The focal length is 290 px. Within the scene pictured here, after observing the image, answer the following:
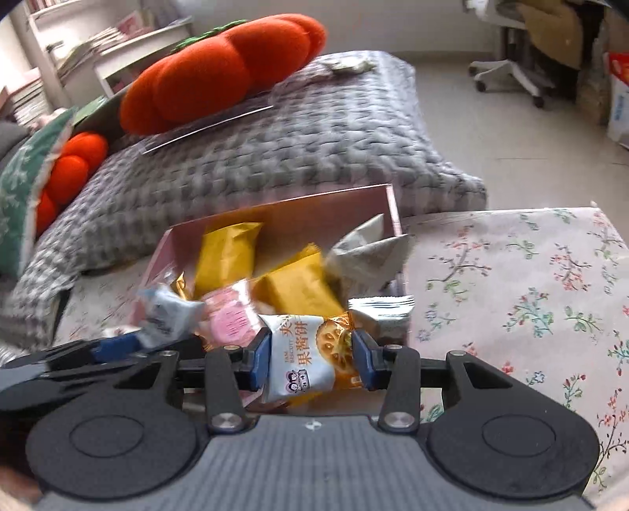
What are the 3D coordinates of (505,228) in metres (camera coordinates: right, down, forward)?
(0.191, -0.038, 0.240)

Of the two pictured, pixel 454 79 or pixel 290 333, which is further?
pixel 454 79

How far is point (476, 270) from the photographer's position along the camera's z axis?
224 millimetres

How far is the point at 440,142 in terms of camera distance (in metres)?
0.913

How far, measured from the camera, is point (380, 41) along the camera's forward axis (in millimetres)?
1469

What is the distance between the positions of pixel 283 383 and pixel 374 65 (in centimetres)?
53.0

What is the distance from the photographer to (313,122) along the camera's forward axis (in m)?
0.309

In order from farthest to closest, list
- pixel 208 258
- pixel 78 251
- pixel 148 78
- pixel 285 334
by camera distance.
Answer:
pixel 78 251 → pixel 148 78 → pixel 208 258 → pixel 285 334

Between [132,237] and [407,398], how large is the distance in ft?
1.299

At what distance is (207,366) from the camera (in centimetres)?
8.1

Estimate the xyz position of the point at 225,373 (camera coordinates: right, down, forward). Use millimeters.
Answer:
(-25, 31, 78)

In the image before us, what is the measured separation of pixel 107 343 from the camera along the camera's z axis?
171 millimetres

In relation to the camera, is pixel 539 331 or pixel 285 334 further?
pixel 539 331

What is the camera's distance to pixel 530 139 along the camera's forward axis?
82.1cm

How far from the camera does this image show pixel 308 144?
0.947ft

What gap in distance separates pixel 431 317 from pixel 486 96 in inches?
57.46

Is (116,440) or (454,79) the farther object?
(454,79)

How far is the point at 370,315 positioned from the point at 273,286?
0.076 metres

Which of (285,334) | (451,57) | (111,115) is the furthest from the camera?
(451,57)

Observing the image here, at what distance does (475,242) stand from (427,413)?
160 mm

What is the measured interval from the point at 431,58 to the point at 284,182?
2.001m

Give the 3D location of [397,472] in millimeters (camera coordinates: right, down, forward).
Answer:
(15, 37, 41)

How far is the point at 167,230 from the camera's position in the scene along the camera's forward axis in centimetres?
31.0
